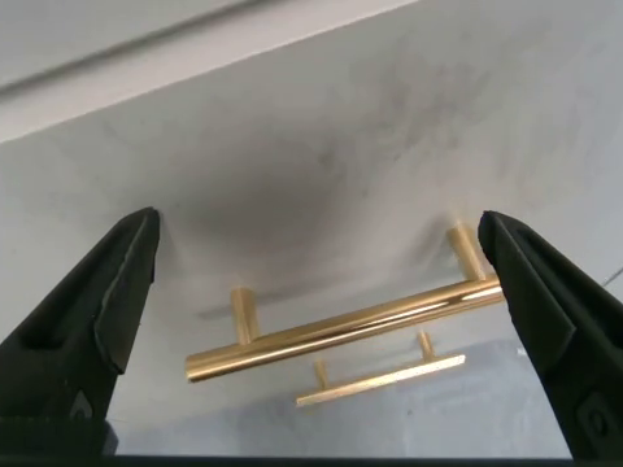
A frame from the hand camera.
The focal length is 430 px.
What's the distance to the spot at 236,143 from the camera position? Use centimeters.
Approximately 12.2 cm.
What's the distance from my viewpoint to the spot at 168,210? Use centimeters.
Approximately 13.7 cm.
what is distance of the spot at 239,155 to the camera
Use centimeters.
Approximately 12.6 cm.
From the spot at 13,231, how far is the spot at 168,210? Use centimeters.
Approximately 4.9 cm.
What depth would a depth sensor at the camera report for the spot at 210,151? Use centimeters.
Approximately 12.2 cm.
